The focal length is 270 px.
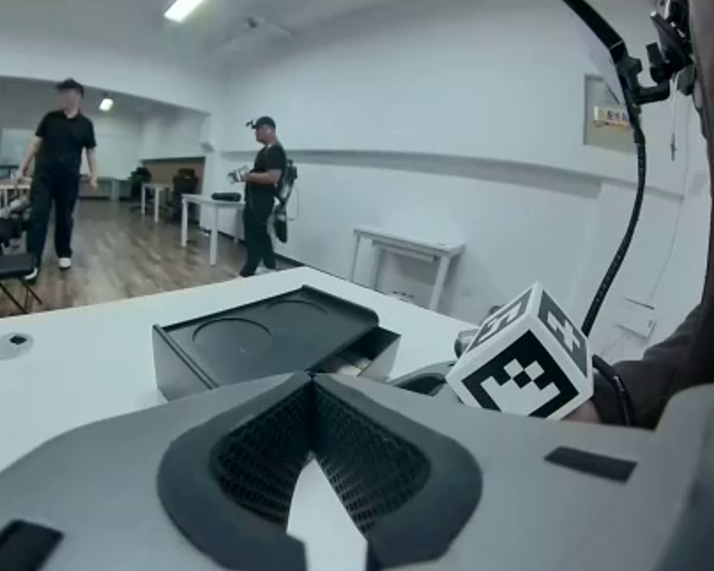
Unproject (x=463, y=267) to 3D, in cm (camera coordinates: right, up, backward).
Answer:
(95.7, 14.2, -237.6)

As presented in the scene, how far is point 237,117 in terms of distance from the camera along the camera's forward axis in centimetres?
323.8

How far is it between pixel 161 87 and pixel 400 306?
443.3cm

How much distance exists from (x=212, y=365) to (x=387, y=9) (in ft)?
10.909

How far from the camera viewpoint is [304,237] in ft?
10.514

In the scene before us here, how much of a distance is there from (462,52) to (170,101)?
386.4 cm

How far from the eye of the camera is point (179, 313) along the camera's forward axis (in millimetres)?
396

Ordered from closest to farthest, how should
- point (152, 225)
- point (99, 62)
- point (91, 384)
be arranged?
point (91, 384) < point (99, 62) < point (152, 225)

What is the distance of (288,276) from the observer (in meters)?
0.713

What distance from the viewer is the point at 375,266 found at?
2.759 meters

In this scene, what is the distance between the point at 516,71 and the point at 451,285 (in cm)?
191.6

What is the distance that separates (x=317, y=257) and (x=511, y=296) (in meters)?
2.085

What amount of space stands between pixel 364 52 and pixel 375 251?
2.113 m

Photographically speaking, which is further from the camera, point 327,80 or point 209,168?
point 209,168

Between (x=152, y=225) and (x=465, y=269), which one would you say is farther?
(x=152, y=225)

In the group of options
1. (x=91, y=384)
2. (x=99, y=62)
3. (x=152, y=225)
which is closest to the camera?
(x=91, y=384)

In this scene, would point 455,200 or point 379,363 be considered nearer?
point 379,363

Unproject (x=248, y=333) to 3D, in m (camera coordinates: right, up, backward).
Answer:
(-0.117, -0.055, -0.279)

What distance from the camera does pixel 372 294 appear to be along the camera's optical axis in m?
0.696

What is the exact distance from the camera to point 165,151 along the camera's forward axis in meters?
4.133

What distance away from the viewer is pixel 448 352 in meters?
0.481

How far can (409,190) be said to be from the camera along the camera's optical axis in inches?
95.89

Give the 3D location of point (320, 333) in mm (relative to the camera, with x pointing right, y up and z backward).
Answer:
(-42, -57, -318)
